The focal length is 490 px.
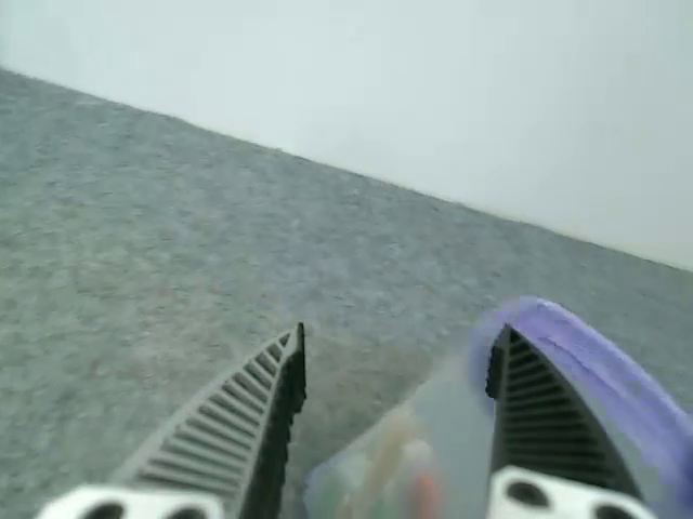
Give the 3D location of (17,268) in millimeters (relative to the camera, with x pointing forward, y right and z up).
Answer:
(321, -214, -5)

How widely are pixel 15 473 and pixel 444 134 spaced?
42.0cm

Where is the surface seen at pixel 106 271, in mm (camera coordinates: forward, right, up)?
(341, -165, -8)

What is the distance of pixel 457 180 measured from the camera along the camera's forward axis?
51.7 cm

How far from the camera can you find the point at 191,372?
1.026ft

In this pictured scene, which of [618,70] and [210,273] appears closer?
[210,273]

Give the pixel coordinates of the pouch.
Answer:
(606,373)

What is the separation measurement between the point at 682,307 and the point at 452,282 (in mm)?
303

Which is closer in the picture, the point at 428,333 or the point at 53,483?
the point at 53,483

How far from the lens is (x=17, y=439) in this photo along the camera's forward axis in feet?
0.845

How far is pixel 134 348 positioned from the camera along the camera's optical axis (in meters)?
0.311

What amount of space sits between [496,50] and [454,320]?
23.4 centimetres

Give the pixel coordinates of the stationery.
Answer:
(395, 476)

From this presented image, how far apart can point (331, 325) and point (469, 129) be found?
0.792ft

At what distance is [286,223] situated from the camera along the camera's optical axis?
0.431 meters

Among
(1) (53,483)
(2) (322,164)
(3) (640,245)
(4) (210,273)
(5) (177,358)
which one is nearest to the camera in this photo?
(1) (53,483)

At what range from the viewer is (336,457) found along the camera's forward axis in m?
0.305

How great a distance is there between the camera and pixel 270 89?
44.9cm

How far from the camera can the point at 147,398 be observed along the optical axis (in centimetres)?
29.4
